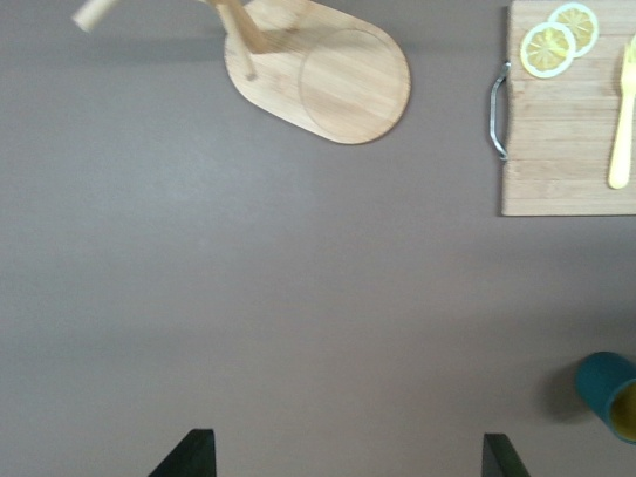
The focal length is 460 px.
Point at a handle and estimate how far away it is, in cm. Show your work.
Location: (623, 141)
Edges: (617, 187), (630, 97)
Size in pixels = sqrt((630 - 617)**2 + (187 - 97)**2) = 91 px
Real size ~ 10.1 cm
Depth = focal length * real size / size in pixels = 460 * 10.1 / 91 = 51.1 cm
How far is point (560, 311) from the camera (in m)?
0.580
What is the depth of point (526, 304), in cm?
57.9
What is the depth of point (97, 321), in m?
0.585
